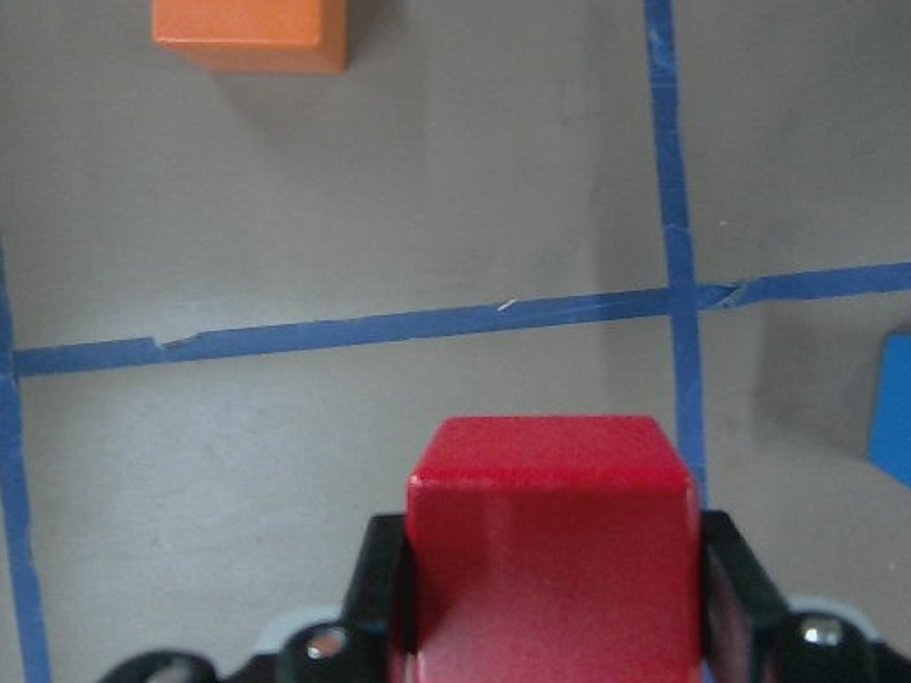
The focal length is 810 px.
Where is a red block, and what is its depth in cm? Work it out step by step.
Position in the image: (556, 526)
Edges: (414, 549), (698, 549)
Apparent span = 698 - 414 = 284 px
True span ~ 4.9 cm
Depth = focal length * true span / apparent span = 810 * 4.9 / 284 = 14.0 cm
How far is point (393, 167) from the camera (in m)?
0.288
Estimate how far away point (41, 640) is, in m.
0.296
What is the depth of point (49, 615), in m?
0.295
